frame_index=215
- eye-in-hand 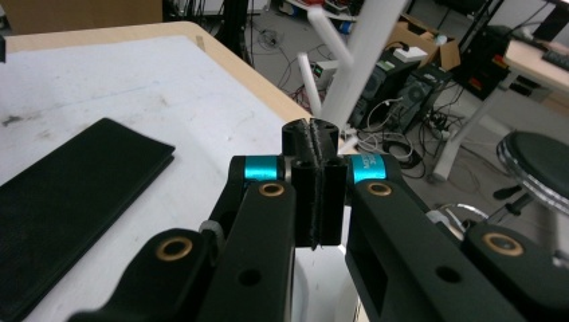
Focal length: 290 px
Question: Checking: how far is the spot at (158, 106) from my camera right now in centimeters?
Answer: 38.5 centimetres

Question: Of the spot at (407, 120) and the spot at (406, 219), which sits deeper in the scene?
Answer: the spot at (407, 120)

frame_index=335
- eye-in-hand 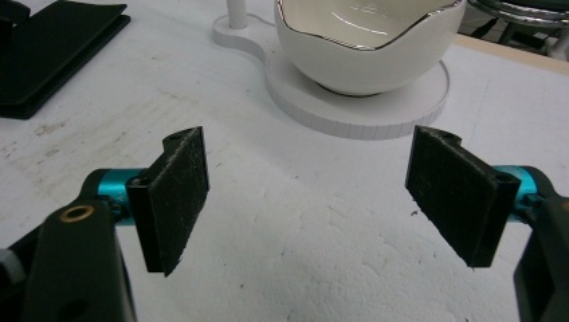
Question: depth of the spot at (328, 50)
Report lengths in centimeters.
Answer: 18.8 centimetres

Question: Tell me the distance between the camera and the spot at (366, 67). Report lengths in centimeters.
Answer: 18.9 centimetres

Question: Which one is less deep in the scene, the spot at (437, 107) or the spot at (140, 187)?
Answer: the spot at (140, 187)

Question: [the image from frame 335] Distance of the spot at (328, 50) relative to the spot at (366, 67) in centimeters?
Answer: 2.8 centimetres

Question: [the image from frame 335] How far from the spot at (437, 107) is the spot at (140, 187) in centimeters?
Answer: 23.1 centimetres

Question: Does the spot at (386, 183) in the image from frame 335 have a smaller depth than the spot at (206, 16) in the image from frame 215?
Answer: yes

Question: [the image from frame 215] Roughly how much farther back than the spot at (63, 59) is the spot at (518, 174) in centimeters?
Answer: 36.6 centimetres

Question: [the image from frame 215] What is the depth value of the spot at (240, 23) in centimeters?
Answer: 136.2 centimetres

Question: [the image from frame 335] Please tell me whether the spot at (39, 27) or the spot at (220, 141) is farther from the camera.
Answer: the spot at (39, 27)

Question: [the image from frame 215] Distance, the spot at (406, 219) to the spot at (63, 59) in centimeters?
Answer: 50.4 centimetres

